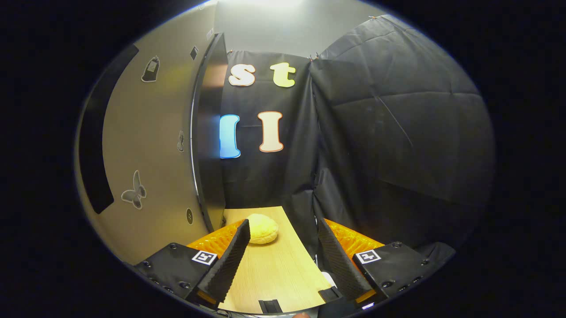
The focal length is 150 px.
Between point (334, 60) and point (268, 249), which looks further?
point (334, 60)

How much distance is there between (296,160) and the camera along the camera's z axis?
1000mm

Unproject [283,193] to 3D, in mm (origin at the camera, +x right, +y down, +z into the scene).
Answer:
(-4, 258, 1014)

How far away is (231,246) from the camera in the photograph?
0.280 ft

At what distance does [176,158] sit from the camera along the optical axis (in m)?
0.212

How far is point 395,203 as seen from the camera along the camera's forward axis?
1.308ft

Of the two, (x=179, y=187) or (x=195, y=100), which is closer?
(x=179, y=187)

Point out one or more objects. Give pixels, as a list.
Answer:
- open cabinet door (146,149)

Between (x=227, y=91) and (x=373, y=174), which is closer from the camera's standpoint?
(x=373, y=174)

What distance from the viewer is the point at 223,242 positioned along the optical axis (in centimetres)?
9.0

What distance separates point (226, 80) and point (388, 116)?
0.935m

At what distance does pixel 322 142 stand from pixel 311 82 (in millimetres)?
569

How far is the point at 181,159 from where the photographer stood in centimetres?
23.3

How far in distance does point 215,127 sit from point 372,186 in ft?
2.316

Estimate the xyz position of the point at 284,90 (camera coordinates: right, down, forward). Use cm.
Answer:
(0.3, -59.5, 91.5)

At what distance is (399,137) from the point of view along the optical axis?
0.367 metres

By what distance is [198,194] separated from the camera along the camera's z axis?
1.016 feet

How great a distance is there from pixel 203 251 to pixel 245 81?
1.024 m
